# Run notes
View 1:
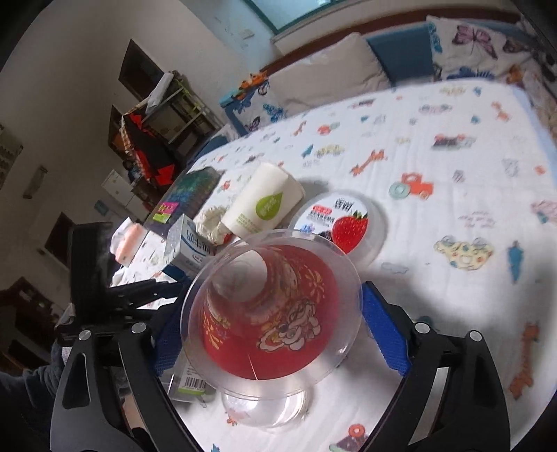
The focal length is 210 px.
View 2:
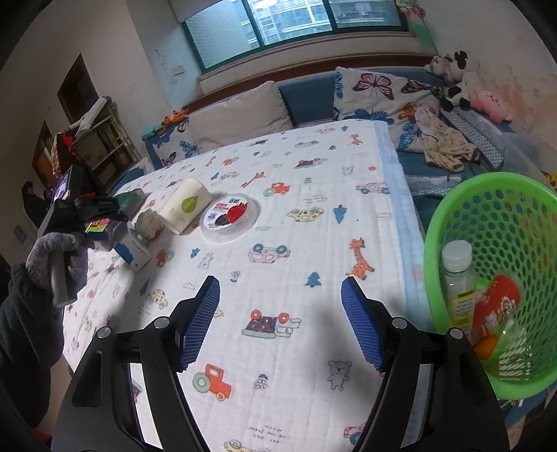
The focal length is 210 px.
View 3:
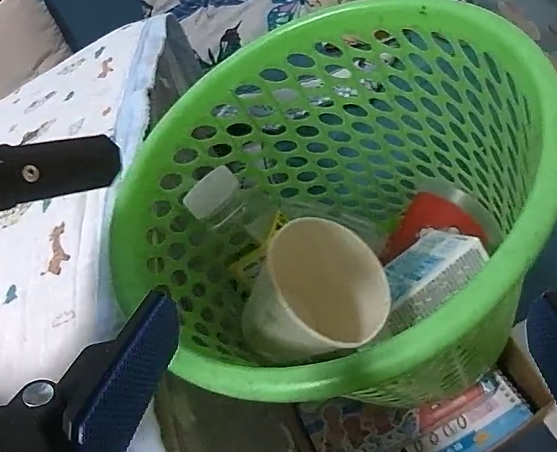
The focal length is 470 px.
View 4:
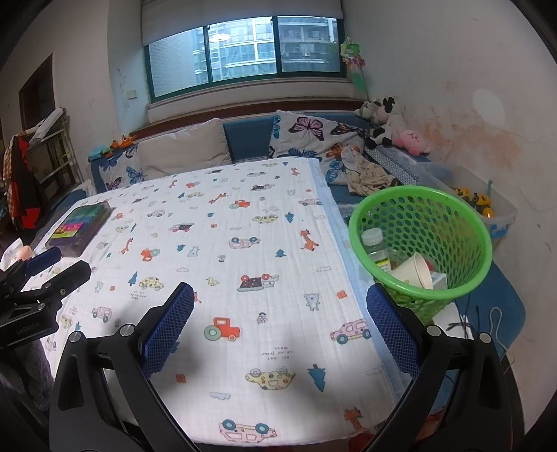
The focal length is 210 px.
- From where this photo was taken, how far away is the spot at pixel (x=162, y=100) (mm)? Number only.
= 1688
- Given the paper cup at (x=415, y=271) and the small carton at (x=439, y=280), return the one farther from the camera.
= small carton
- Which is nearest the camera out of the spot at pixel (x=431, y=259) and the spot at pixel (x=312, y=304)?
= spot at pixel (x=312, y=304)
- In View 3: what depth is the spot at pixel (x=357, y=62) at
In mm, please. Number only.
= 335
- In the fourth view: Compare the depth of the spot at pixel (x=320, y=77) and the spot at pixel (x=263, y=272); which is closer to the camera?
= spot at pixel (x=263, y=272)
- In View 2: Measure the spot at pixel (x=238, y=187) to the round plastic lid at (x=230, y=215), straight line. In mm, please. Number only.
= 101
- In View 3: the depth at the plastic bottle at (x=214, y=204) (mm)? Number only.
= 316
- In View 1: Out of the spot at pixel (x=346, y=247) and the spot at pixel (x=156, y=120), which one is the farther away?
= spot at pixel (x=156, y=120)
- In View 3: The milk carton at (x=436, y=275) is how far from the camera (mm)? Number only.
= 277
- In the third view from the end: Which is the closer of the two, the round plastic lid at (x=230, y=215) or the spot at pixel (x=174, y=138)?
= round plastic lid at (x=230, y=215)
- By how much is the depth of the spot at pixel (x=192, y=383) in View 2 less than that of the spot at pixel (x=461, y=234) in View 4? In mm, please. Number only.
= 159
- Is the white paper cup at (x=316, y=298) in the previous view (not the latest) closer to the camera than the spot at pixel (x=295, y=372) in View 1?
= Nope
